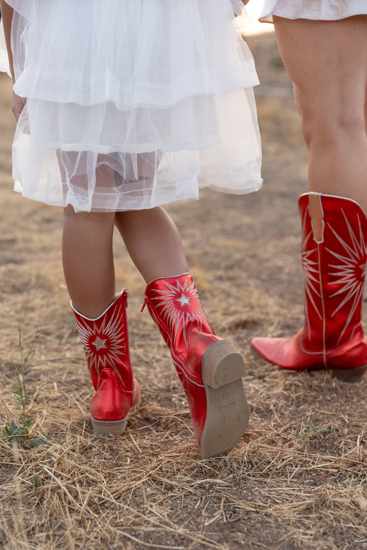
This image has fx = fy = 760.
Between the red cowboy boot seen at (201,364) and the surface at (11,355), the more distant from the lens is the surface at (11,355).
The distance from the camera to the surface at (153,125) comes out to 3.5 ft.
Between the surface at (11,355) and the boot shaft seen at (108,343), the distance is 1.2 ft.
